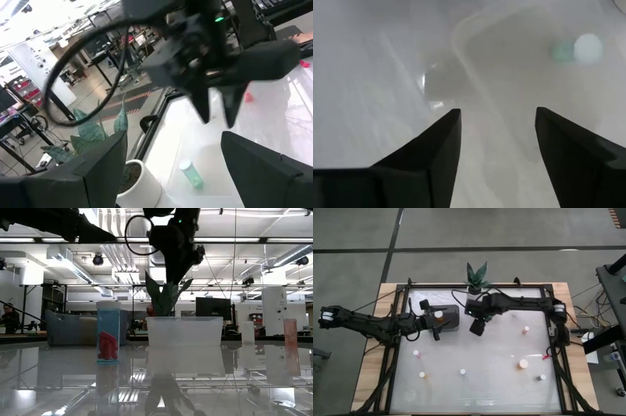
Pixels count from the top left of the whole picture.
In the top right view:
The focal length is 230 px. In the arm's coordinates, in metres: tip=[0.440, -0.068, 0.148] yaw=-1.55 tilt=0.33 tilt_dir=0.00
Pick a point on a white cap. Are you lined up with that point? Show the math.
White cap: at (577, 49)
Going straight down, the gripper lands at: (490, 93)
Gap right in the picture ≈ 0.073 m
Gap up in the picture ≈ 0.043 m
Picture right, in the arm's axes = (cos(yaw), sin(yaw)) = (cos(-1.55), sin(-1.55)) = (0.021, -1.000)
Picture up, in the arm's axes = (-sin(yaw), cos(yaw)) = (1.000, 0.021)
Move = gap right × picture right + gap up × picture up = 0.073 × (0.021, -1.000) + 0.043 × (1.000, 0.021) = (0.045, -0.072) m
Goal = tip + move = (0.440, -0.068) + (0.045, -0.072) = (0.485, -0.140) m
Distance to move = √(0.045² + (-0.072)²) = 0.085 m
Lined up (within 0.02 m)? 0.085 ≥ 0.02, so no
